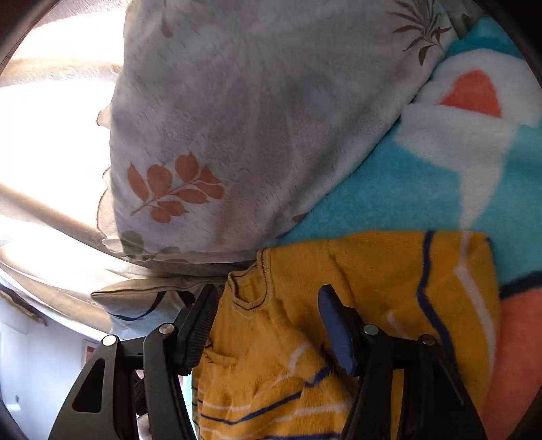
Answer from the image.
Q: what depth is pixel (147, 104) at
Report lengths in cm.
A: about 9.0 cm
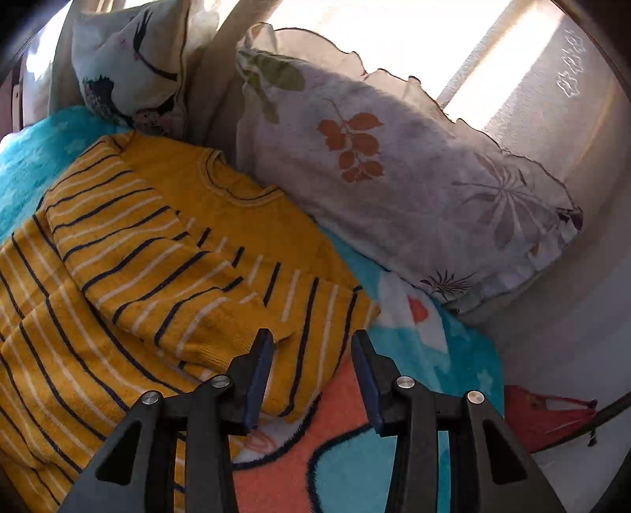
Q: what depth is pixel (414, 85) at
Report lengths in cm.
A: about 15.9 cm
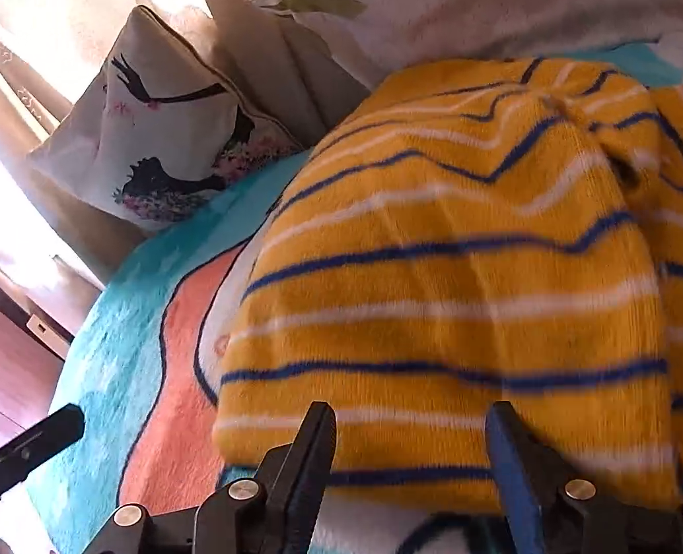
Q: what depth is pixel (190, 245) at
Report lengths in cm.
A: about 48.4 cm
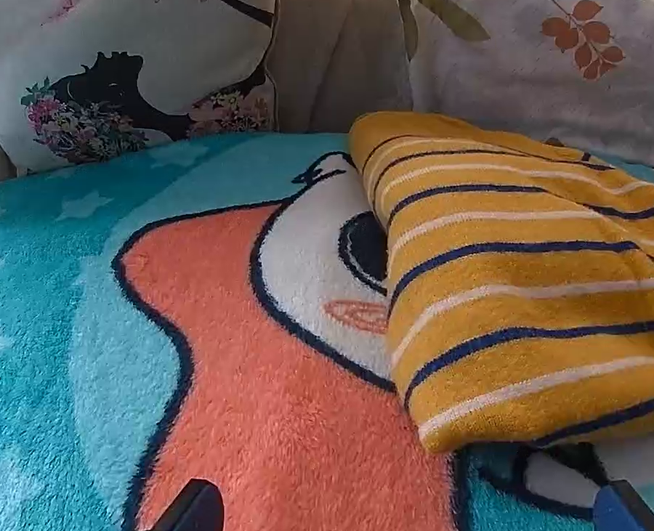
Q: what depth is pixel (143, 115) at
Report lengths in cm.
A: about 38.3 cm
